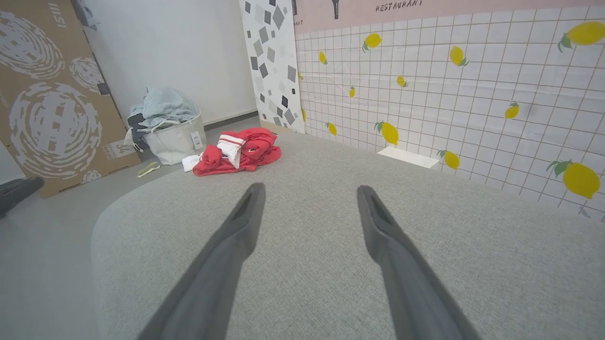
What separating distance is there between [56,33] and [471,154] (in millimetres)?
1996

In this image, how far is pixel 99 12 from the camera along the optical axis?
132.9cm

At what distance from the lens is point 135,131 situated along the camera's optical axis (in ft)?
4.574

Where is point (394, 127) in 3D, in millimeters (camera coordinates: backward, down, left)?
(-957, -169, -375)

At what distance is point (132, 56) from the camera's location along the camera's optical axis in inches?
59.67

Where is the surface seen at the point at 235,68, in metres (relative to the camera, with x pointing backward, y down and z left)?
(-2.000, -0.869, 0.591)

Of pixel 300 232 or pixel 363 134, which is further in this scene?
pixel 363 134

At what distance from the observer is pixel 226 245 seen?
0.077 metres

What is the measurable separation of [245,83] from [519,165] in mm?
1998

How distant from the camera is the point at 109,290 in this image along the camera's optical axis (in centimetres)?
26.6

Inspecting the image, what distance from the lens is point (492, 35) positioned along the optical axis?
0.622 m

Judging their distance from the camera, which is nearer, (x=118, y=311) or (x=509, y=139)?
(x=118, y=311)

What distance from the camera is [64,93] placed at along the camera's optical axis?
1220mm

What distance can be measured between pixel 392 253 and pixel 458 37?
0.859 meters

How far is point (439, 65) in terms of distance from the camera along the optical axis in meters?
0.750

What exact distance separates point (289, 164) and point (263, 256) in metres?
0.224

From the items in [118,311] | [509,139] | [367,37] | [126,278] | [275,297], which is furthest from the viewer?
[367,37]

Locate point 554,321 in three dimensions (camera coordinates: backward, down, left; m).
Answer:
(-0.173, 0.122, -0.199)

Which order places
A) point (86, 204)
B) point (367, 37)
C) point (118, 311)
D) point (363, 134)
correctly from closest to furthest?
1. point (118, 311)
2. point (367, 37)
3. point (363, 134)
4. point (86, 204)

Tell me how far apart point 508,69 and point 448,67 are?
15.8 cm

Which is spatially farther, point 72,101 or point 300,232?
point 72,101

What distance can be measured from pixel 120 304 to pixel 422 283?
0.323 m

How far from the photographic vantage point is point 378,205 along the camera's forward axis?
93 millimetres
